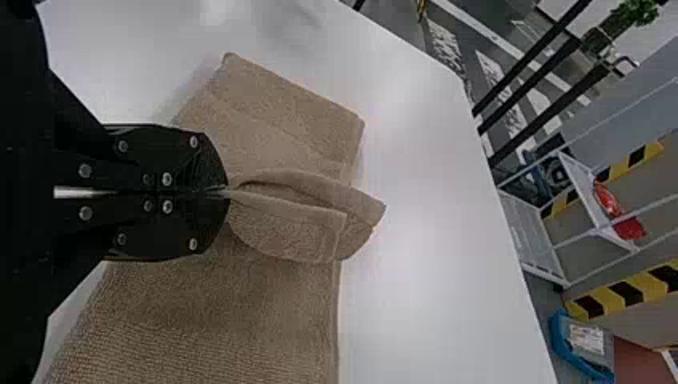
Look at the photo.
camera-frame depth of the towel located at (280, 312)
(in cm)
25cm.
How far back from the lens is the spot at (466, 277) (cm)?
39cm.
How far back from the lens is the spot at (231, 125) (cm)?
33cm.
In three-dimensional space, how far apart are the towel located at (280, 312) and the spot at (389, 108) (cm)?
37cm.
